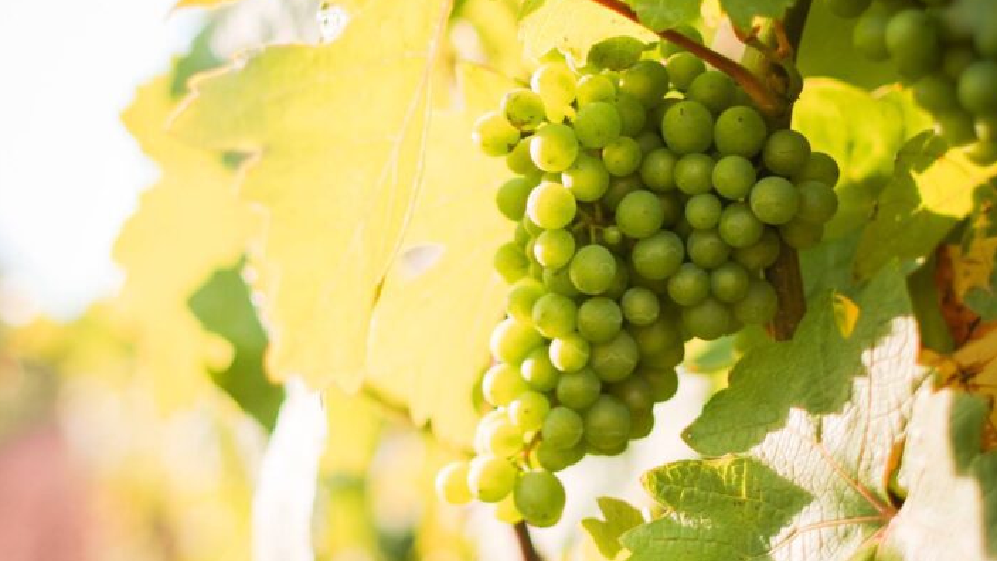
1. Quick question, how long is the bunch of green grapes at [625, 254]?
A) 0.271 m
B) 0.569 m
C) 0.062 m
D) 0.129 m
D) 0.129 m
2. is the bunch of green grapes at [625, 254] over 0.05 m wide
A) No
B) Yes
B) Yes
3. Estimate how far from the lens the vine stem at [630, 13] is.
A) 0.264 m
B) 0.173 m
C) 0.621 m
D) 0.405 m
D) 0.405 m
